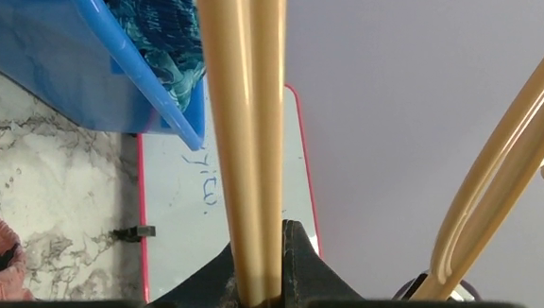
[request] camera to pixel (223, 213) distance pls
[reply] 59.0 cm
[request] How do pixel (483, 141) and pixel (17, 215) compare, which is closer to the camera?
[reply] pixel (17, 215)
[request] Along the viewing direction, how far away is pixel (79, 75)?
[reply] 31.4 cm
[request] From pixel (79, 75), how far is pixel (489, 292)?
[reply] 66.2 cm
[request] How far is pixel (223, 213) from pixel (483, 141)?
[reply] 48.5 cm
